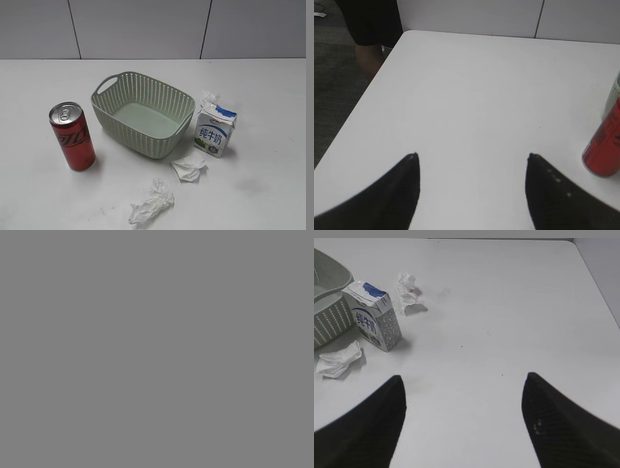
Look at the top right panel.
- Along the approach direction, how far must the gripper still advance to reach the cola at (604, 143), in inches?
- 7.7 inches.
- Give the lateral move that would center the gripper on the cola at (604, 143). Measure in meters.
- Right: 0.190 meters.
